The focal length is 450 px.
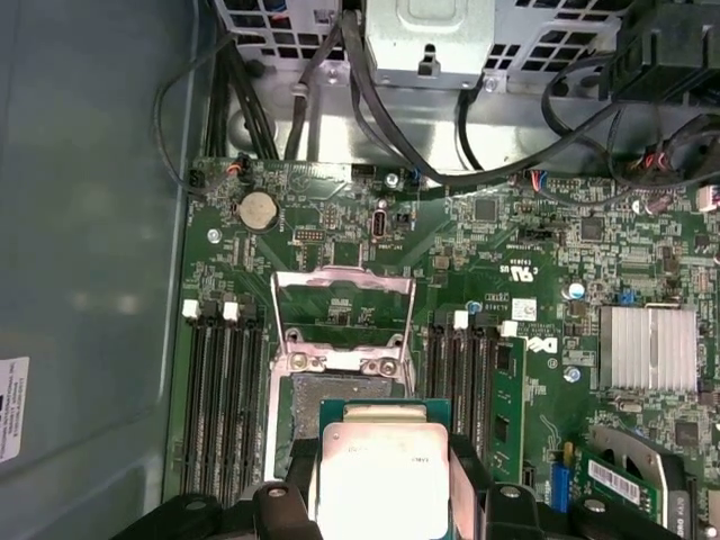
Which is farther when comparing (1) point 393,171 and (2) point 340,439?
(1) point 393,171

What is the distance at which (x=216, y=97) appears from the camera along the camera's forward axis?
0.264 metres

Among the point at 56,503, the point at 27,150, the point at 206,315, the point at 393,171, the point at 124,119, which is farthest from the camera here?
the point at 393,171

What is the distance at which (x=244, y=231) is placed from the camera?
0.795 feet

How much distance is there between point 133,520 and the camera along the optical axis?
0.694 feet

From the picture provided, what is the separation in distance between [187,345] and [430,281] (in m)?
0.133

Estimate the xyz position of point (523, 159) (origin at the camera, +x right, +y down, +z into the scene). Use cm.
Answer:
(8.8, -6.1, 23.5)

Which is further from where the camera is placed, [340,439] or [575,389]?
[575,389]

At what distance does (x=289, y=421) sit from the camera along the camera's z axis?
0.758 ft

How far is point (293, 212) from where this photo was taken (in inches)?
9.57

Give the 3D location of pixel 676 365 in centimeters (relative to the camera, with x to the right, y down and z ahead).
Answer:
(16.1, 4.6, 22.2)

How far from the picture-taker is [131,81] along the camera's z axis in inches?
7.17

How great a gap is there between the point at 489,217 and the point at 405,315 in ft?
0.230

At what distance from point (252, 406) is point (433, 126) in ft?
0.613

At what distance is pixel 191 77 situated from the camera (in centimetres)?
24.0

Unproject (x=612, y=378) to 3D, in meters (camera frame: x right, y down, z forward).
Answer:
(0.127, 0.052, 0.221)

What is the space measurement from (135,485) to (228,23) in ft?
0.764

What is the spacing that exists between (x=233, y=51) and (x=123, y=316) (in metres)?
0.160

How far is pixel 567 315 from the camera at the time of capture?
23.7cm

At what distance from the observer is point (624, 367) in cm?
22.2

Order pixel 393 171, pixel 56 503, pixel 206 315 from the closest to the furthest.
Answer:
pixel 56 503 < pixel 206 315 < pixel 393 171

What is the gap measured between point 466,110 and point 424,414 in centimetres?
17.8

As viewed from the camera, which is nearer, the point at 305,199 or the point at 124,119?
the point at 124,119
